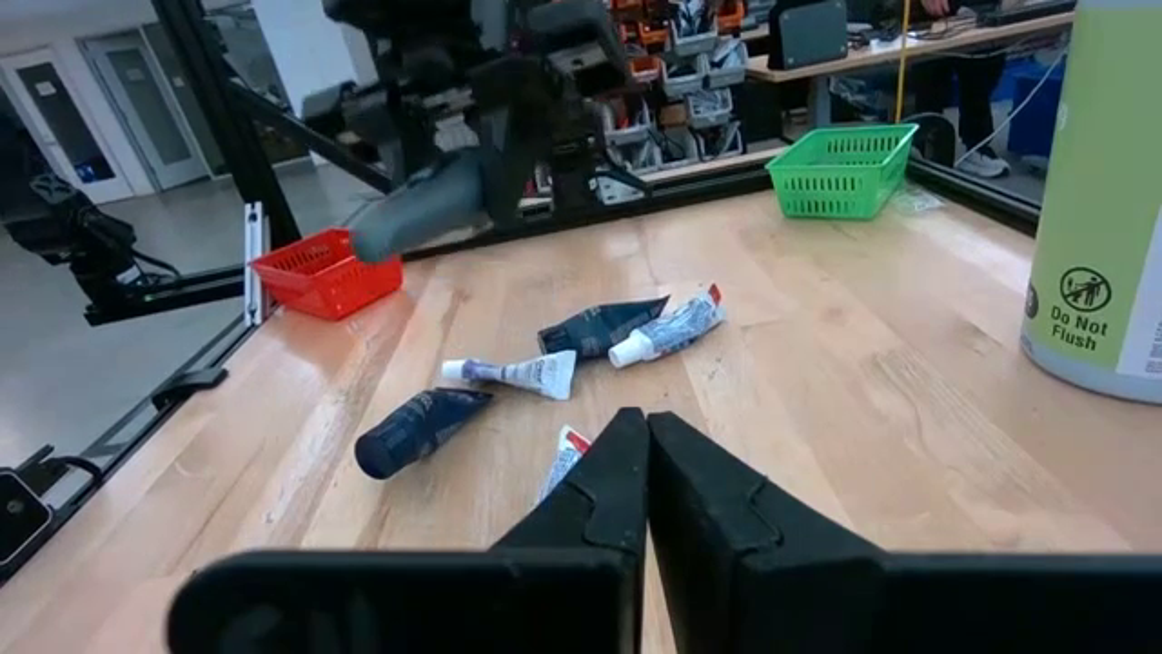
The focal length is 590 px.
If you stood facing the lens, would the small dark blue tube seen at (433,415) be on your right compared to the tall white-and-green cylindrical canister seen at (1092,336)?
yes

Is pulling the small dark blue tube seen at (433,415) to the right in the photo a way to move it away from the tall white-and-green cylindrical canister seen at (1092,336)?
no

